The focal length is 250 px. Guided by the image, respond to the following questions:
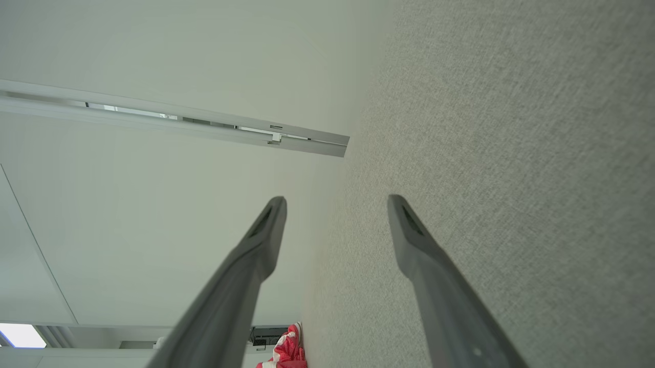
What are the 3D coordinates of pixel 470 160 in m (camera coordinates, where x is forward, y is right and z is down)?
(0.163, 0.094, -0.015)

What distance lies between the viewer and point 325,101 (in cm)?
72.6

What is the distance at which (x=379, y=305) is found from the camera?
252 millimetres

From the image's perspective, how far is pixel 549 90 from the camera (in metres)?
0.121

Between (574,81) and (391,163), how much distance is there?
158 millimetres

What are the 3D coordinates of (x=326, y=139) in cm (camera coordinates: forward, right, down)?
(79.0, -0.1, -13.8)

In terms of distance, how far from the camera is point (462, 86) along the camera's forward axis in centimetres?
17.6

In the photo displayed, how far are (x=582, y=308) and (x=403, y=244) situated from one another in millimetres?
90

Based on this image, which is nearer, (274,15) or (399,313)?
(399,313)

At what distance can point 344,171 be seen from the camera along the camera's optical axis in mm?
432

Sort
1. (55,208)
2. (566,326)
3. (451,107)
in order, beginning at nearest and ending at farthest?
1. (566,326)
2. (451,107)
3. (55,208)

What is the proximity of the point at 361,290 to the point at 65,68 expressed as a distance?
84.5 centimetres

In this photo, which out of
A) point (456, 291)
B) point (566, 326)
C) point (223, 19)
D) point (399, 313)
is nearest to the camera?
point (456, 291)

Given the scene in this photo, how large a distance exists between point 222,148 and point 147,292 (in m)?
0.741

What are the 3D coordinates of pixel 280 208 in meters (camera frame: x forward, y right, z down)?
(0.100, -0.018, 0.010)

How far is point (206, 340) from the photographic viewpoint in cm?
5.5

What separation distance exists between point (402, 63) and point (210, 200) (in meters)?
0.761

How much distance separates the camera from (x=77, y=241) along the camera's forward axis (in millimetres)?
846

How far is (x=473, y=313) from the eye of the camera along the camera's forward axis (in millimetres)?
60

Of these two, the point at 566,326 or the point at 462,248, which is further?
the point at 462,248

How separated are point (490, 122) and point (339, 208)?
29.3 cm

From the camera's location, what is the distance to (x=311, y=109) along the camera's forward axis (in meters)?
0.732

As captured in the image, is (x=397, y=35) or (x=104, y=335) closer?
(x=397, y=35)
